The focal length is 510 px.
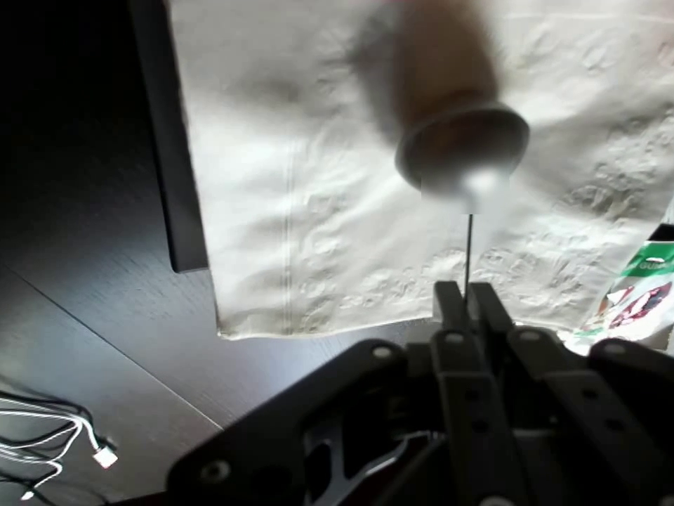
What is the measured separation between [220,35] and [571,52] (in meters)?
0.096

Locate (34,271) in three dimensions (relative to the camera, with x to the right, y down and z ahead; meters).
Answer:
(-0.187, 0.012, 0.334)

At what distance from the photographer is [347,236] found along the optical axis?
18.9 cm

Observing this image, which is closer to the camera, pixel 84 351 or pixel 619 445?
pixel 619 445

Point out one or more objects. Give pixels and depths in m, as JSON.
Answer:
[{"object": "green-white packet", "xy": [666, 281], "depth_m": 0.387}, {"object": "napkins", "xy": [251, 211], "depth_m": 0.173}, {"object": "weight", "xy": [462, 152], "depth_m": 0.147}]

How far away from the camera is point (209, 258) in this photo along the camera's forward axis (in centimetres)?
18.8

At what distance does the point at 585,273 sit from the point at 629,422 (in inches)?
5.29

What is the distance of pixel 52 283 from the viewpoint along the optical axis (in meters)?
0.343

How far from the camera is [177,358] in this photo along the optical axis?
1.408 ft

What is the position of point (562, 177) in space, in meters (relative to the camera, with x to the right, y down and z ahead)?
(0.078, -0.026, 0.174)

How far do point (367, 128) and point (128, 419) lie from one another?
45.8cm

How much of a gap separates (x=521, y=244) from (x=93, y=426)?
0.472m

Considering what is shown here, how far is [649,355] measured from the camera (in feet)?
0.375

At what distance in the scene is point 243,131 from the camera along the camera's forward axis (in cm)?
14.5

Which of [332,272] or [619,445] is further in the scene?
[332,272]

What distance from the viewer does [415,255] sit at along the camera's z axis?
0.204m

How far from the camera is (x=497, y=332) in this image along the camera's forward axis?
0.443 feet

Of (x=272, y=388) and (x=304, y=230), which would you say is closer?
(x=304, y=230)
